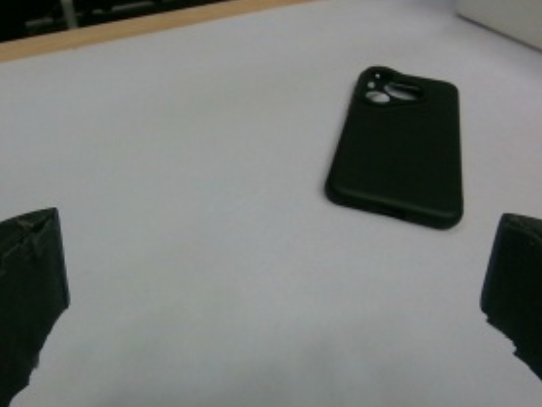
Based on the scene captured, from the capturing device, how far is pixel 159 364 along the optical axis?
0.17 m

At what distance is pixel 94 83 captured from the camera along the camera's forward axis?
34.0 cm

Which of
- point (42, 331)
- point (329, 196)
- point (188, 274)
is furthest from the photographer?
point (329, 196)

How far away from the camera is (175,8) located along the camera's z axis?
2.12 metres

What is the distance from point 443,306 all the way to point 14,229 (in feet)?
0.63

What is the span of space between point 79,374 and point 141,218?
92mm

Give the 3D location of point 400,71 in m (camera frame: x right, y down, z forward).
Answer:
(0.112, -0.115, 0.382)

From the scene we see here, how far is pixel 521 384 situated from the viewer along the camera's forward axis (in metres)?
0.18

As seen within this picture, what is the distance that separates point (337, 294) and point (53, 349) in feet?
0.43

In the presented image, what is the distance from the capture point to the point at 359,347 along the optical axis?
188 mm

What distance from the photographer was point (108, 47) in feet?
1.27

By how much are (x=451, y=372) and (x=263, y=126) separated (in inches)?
7.71

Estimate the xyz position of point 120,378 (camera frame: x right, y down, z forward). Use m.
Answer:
(-0.062, 0.072, 0.168)

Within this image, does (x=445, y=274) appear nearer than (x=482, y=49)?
Yes

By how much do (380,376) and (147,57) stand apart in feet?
1.06

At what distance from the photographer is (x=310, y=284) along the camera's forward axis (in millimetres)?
211

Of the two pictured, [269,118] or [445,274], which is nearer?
[445,274]

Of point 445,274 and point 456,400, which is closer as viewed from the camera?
point 456,400

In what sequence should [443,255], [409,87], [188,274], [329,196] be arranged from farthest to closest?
[409,87]
[329,196]
[443,255]
[188,274]

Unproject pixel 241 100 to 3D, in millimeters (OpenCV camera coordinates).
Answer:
(-23, -80, 332)

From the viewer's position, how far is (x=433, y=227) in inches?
9.67

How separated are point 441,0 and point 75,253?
50.2 cm

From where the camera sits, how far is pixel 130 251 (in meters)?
0.22
